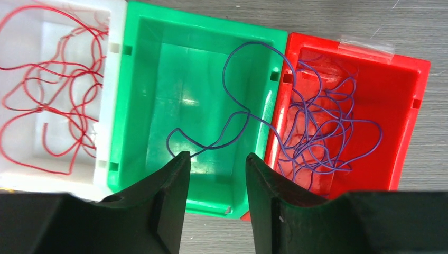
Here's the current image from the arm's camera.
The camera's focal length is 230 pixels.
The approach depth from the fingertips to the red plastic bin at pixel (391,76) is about 8.2 cm.
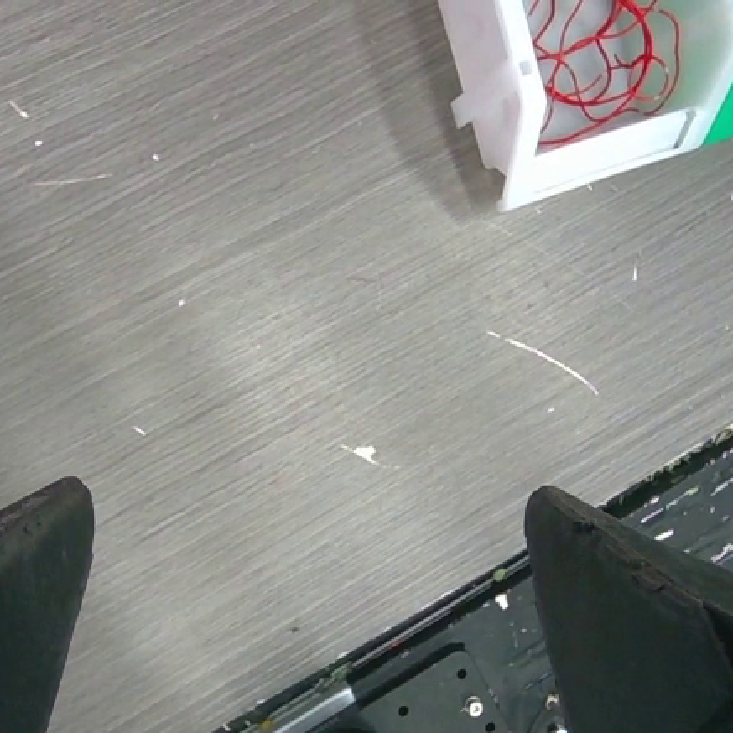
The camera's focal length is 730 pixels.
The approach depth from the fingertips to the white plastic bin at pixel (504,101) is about 24.6 cm.
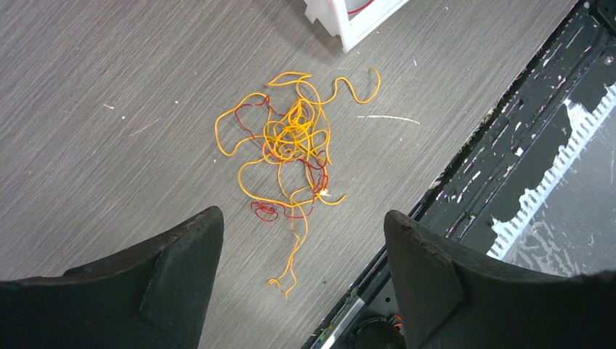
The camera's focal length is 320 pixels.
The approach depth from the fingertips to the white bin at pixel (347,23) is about 22.7 cm.
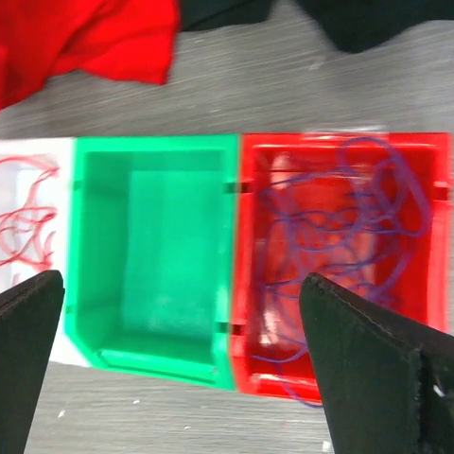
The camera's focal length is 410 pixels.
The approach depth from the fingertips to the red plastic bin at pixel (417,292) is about 4.6 cm.
